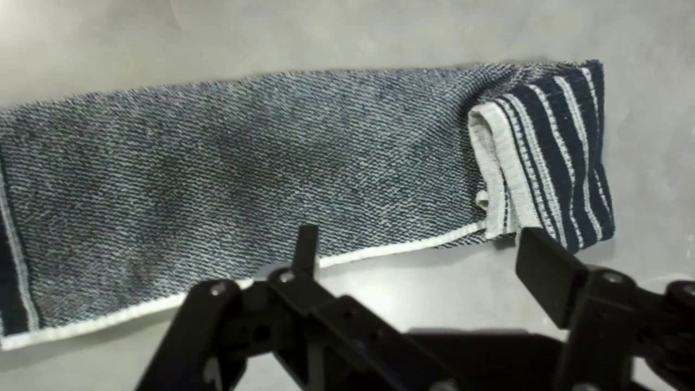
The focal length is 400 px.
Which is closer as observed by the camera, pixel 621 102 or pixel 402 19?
pixel 402 19

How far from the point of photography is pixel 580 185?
31.1 centimetres

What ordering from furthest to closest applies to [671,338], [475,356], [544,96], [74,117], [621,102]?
[621,102]
[544,96]
[74,117]
[671,338]
[475,356]

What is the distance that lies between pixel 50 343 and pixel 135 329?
0.175ft

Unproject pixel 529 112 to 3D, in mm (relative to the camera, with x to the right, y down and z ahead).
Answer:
(134, -63, 294)

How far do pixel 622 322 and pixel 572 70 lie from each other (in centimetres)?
26.8

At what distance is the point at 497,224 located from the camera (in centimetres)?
31.9

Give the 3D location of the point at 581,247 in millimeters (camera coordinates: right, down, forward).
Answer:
(188, 40, 321)

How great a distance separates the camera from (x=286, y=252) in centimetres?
29.2

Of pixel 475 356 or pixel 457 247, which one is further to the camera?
pixel 457 247

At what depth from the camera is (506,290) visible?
35.2cm

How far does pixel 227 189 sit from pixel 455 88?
188mm

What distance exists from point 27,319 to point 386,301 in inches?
9.82

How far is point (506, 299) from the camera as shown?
35.2 centimetres

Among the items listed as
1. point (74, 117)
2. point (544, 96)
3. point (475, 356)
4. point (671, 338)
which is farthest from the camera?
point (544, 96)

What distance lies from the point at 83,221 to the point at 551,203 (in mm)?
327

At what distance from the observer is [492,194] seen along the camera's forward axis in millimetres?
308

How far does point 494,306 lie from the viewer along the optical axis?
0.350m

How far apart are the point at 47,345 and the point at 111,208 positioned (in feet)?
0.358

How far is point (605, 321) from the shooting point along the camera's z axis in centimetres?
9.1

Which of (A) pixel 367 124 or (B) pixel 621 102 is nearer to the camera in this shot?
(A) pixel 367 124

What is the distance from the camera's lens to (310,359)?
10.0cm

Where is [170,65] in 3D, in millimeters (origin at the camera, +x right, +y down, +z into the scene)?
(-128, -95, 287)
